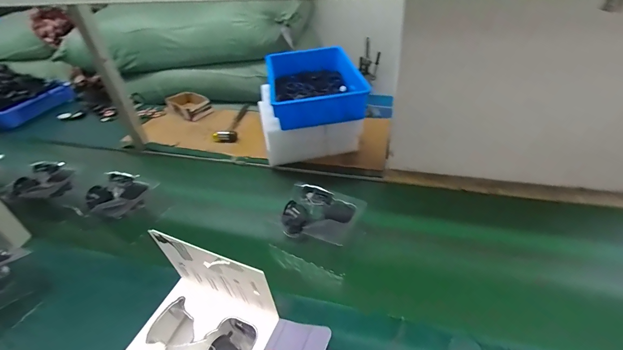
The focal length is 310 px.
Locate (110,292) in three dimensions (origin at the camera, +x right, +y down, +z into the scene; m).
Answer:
(-0.443, 0.260, 0.693)

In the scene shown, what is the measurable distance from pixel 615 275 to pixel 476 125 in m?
0.407

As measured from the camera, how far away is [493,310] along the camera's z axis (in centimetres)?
70.6

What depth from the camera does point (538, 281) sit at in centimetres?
69.0

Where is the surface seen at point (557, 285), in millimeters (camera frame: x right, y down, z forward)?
(525, 237, 671)

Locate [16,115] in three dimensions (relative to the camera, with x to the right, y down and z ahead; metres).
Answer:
(-1.323, -0.266, 1.408)

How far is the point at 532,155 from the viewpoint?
732 mm

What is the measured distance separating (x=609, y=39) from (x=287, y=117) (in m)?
0.700

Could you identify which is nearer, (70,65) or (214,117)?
(214,117)

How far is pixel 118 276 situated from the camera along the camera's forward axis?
2.341 feet

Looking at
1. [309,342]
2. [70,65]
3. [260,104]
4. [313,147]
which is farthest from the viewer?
[70,65]

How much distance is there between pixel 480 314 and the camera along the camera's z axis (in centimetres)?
71.2

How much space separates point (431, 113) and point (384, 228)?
1.011 feet

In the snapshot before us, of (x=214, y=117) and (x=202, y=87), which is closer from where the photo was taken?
(x=214, y=117)

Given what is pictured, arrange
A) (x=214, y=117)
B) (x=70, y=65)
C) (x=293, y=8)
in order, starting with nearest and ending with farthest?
1. (x=214, y=117)
2. (x=293, y=8)
3. (x=70, y=65)

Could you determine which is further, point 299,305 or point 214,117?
point 214,117

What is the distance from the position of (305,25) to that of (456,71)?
1753 millimetres

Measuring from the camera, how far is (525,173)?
2.449 ft

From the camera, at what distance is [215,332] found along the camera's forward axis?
0.498 m

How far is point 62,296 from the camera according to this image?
26.55 inches

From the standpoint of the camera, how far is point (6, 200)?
0.810 m

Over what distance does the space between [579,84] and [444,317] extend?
22.77 inches

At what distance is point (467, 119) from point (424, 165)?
15.3cm
